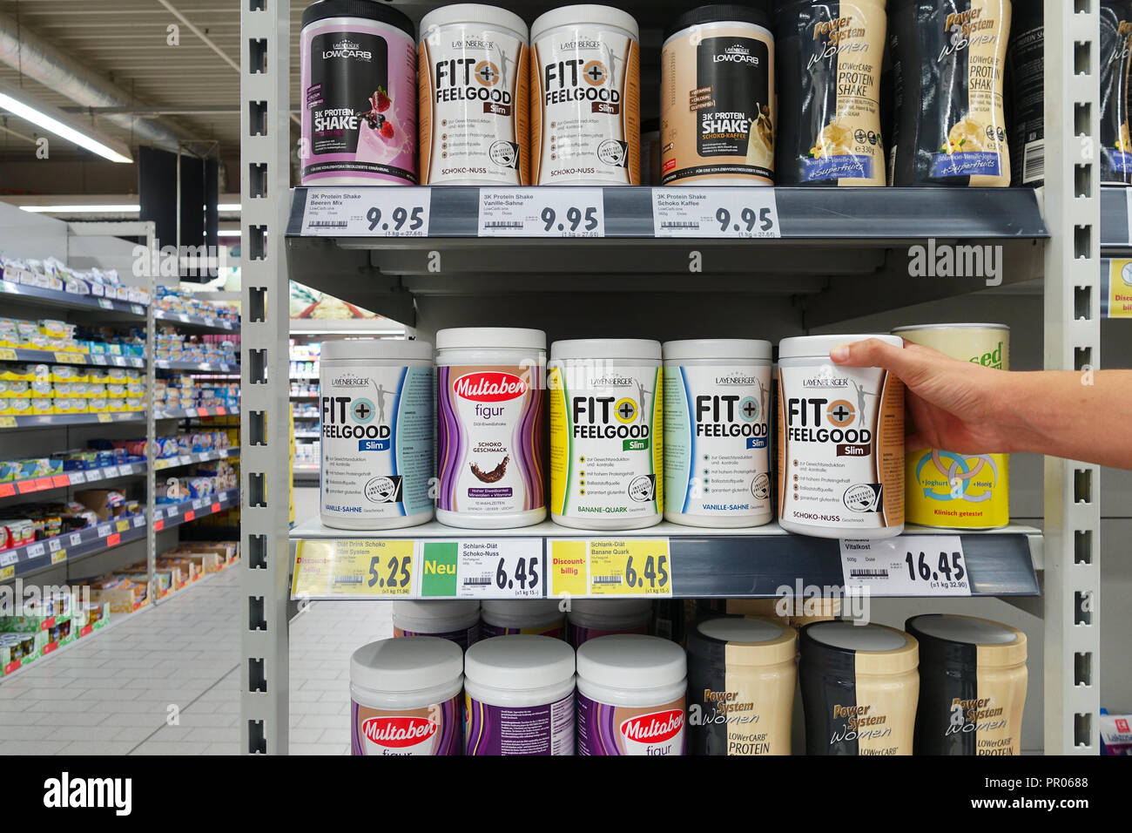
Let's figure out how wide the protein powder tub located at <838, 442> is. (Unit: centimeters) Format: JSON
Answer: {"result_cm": 10.1}
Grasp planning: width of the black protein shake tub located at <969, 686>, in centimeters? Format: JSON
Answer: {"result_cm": 9.1}
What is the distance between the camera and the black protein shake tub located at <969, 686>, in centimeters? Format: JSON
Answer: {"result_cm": 68.6}
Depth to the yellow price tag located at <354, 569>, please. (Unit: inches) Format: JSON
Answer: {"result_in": 25.7}
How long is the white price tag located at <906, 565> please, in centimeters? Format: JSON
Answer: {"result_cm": 10.2}
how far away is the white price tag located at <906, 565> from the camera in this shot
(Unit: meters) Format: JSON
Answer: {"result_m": 0.656}
